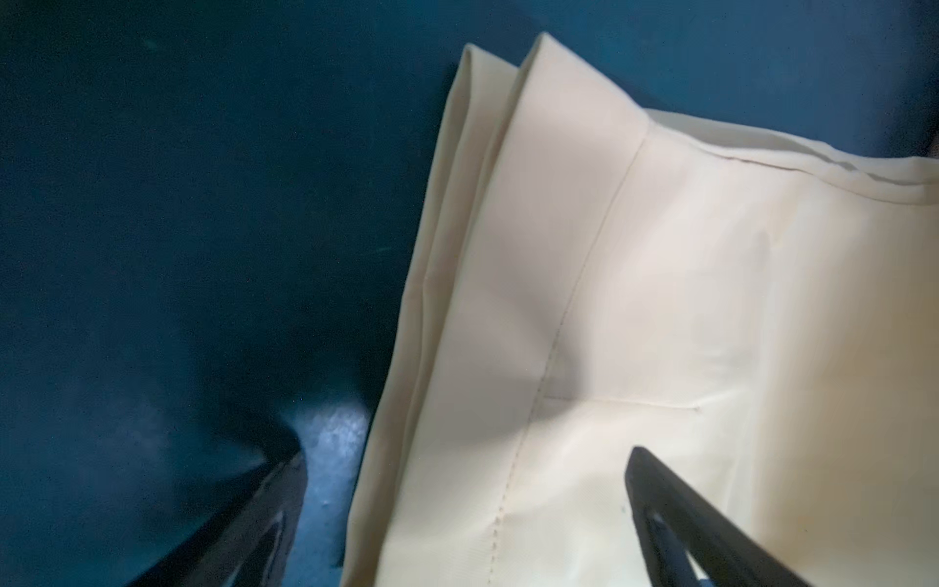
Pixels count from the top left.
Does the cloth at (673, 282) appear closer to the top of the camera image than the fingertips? yes
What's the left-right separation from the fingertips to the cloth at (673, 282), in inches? 3.2 inches to the right
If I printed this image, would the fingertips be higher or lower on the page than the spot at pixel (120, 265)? lower
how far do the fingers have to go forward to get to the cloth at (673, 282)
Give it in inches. 2.0 inches
